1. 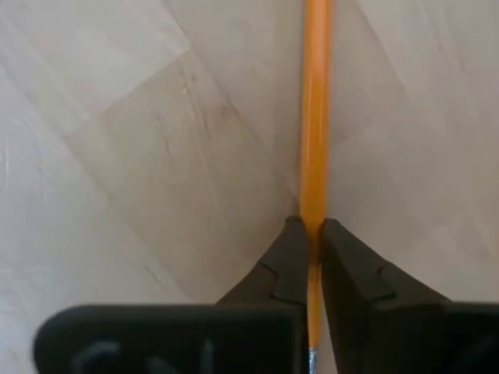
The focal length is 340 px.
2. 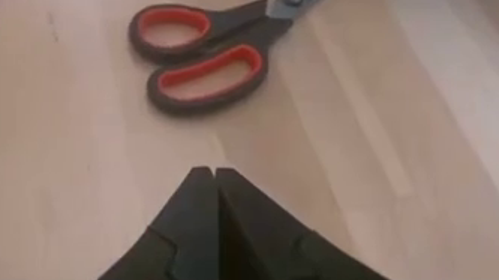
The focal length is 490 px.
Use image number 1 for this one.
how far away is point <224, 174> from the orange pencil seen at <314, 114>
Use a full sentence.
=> Point <224, 174> lies at a distance from the orange pencil seen at <314, 114> of about 0.03m.
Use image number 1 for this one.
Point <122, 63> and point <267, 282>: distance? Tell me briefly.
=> The Euclidean distance from point <122, 63> to point <267, 282> measures 0.07m.
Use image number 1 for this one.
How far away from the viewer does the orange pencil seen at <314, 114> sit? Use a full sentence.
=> The camera's distance to the orange pencil seen at <314, 114> comes out to 0.09m.
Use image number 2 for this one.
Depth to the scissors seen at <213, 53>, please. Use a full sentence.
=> From the lens, the scissors seen at <213, 53> are about 0.27m away.
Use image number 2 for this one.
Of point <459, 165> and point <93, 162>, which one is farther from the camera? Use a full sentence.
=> Looking at point <93, 162> and point <459, 165>, the one further back is point <459, 165>.
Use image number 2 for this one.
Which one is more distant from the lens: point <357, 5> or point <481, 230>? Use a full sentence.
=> When point <357, 5> and point <481, 230> are compared by camera distance, the farther is point <357, 5>.
